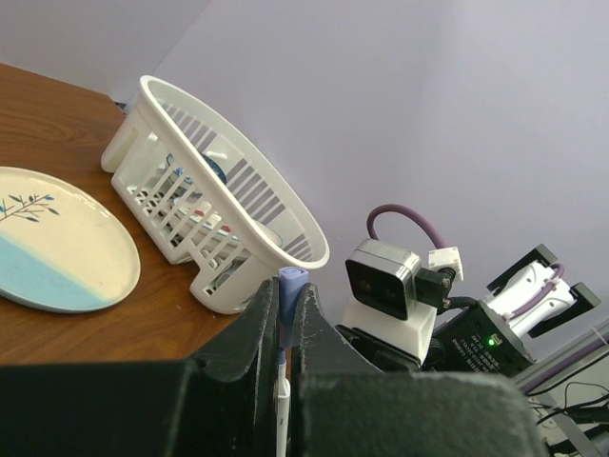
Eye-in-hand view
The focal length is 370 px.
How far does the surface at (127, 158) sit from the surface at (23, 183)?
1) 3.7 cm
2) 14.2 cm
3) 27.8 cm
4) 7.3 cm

2

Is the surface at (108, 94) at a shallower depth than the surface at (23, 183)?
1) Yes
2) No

2

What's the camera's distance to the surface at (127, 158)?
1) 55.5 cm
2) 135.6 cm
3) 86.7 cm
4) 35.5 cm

1

